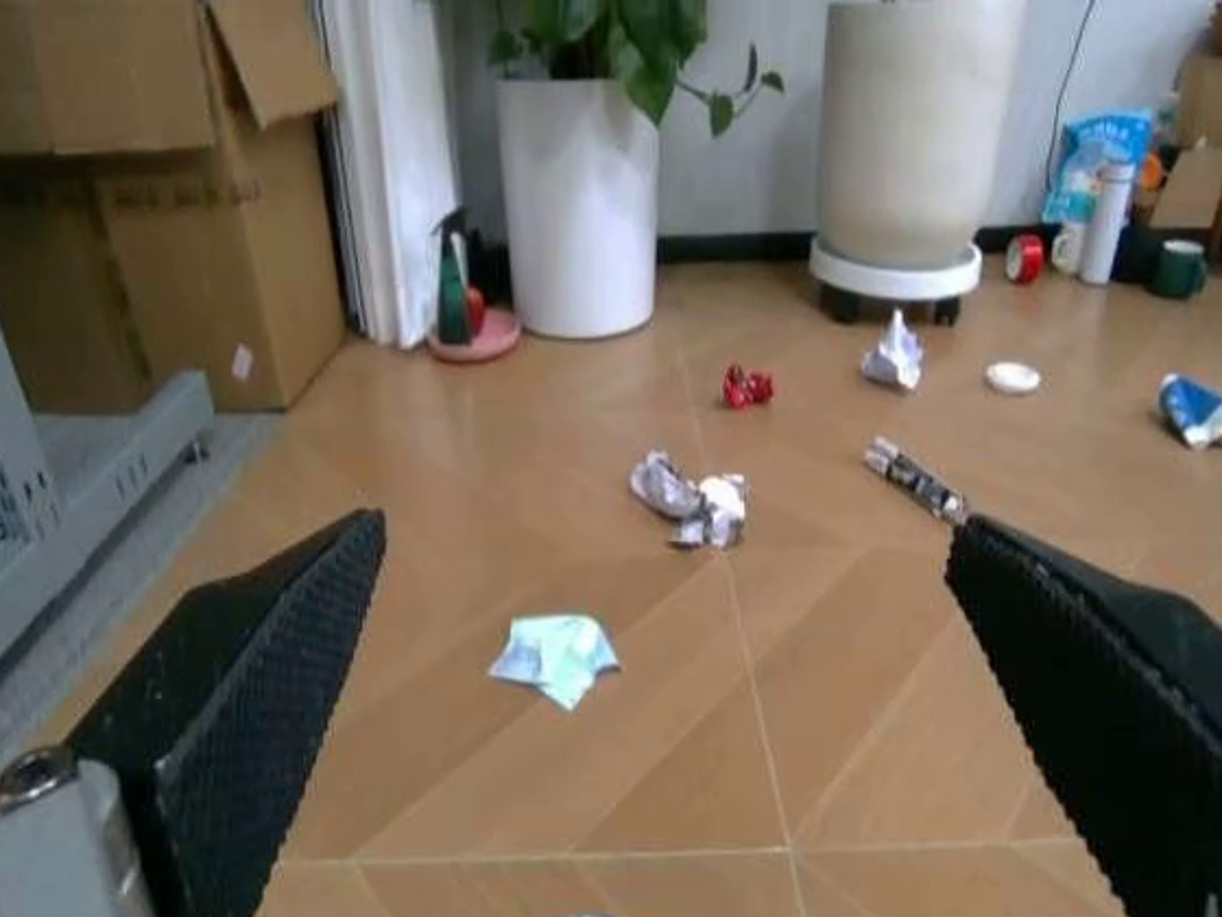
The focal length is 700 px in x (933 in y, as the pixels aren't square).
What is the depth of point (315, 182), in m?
1.483
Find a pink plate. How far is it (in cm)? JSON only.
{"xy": [500, 328], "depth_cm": 162.9}
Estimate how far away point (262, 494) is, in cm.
114.0
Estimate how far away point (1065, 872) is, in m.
0.617
